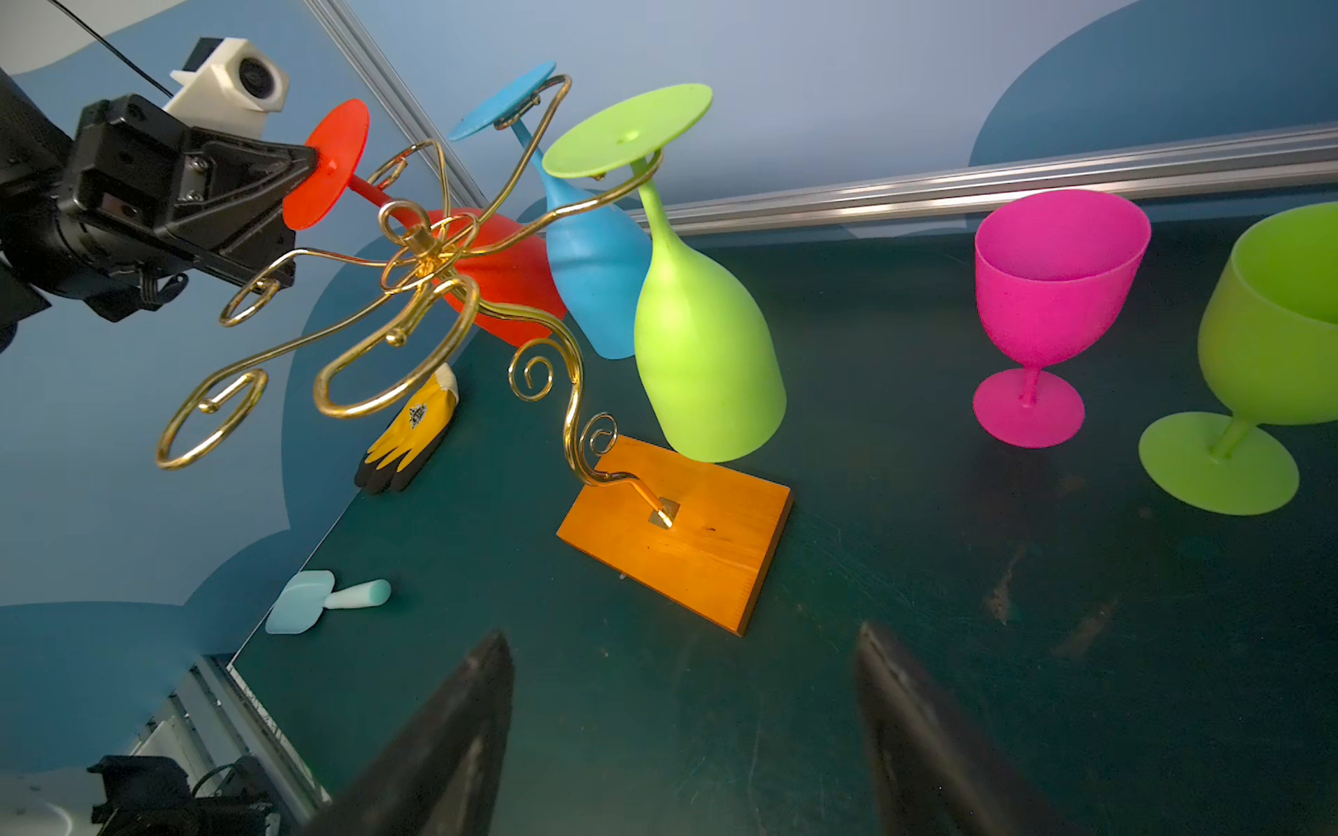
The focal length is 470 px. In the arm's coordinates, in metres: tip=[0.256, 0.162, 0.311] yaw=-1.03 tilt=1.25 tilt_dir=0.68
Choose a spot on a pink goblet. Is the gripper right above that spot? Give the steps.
Pink goblet: at (1061, 245)
Spot straight below the gripper: (848, 787)
Error right in the image ≈ 0.222 m
Error up in the image ≈ 0.253 m
Image right, in the arm's axes = (cos(yaw), sin(yaw)) = (cos(-1.03), sin(-1.03)) = (0.515, -0.857)
Image up, in the arm's axes = (-sin(yaw), cos(yaw)) = (0.857, 0.515)
Move = error right × image right + error up × image up = 0.222 × (0.515, -0.857) + 0.253 × (0.857, 0.515) = (0.331, -0.060) m
New position = tip + move = (0.256, 0.162) + (0.331, -0.060) = (0.587, 0.102) m
Distance to move = √(0.331² + (-0.060)²) = 0.336 m
Lined up (within 0.02 m)? 0.336 ≥ 0.02, so no
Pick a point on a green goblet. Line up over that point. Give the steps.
Green goblet: at (1210, 457)
Spot straight below the gripper: (848, 787)
Error right in the image ≈ 0.283 m
Error up in the image ≈ 0.155 m
Image right, in the arm's axes = (cos(yaw), sin(yaw)) = (cos(-1.03), sin(-1.03)) = (0.515, -0.857)
Image up, in the arm's axes = (-sin(yaw), cos(yaw)) = (0.857, 0.515)
Move = error right × image right + error up × image up = 0.283 × (0.515, -0.857) + 0.155 × (0.857, 0.515) = (0.279, -0.163) m
New position = tip + move = (0.256, 0.162) + (0.279, -0.163) = (0.535, -0.001) m
Distance to move = √(0.279² + (-0.163)²) = 0.323 m
Lined up already (within 0.02 m)? 0.323 ≥ 0.02, so no
